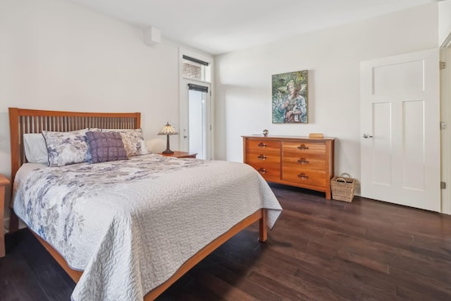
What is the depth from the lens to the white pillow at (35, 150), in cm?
234.2
